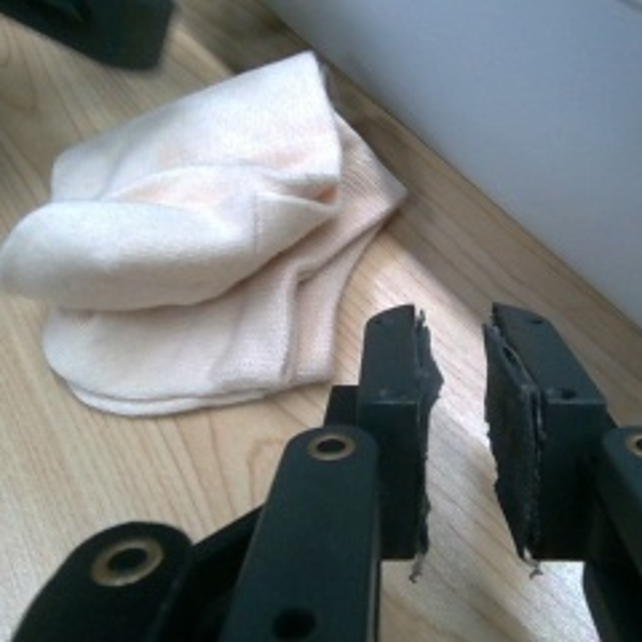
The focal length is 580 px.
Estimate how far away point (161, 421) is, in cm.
14.2
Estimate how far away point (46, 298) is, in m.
0.140
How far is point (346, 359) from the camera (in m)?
0.145
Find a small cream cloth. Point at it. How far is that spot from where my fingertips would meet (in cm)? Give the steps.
Where the fingertips would meet: pixel (449, 354), depth ≈ 11.2 cm
Small cream cloth: pixel (188, 250), depth ≈ 13.1 cm
Forward = object depth - fingertip depth = 13.1 - 11.2 = 1.9 cm
Right of the fingertips ≈ -5.7 cm
Down from the fingertips ≈ -2.2 cm
Straight-line distance = sqrt(forward^2 + right^2 + down^2) = sqrt(1.9^2 + (-5.7)^2 + (-2.2)^2) = 6.4 cm
